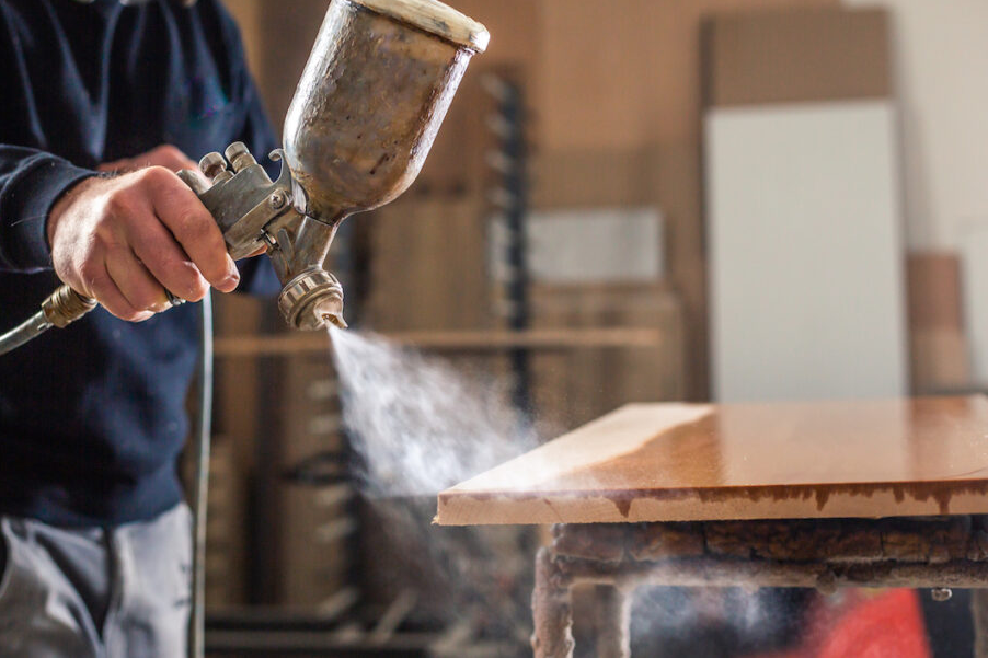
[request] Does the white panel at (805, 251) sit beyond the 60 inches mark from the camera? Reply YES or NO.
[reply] YES
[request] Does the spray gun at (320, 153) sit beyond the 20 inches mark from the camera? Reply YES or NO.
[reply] YES
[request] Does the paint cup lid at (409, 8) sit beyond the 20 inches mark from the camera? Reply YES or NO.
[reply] YES
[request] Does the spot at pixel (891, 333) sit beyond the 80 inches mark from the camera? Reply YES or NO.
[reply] YES
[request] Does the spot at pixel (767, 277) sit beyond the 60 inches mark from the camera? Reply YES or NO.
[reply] YES
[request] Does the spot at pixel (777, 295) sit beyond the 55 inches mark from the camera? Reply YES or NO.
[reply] YES
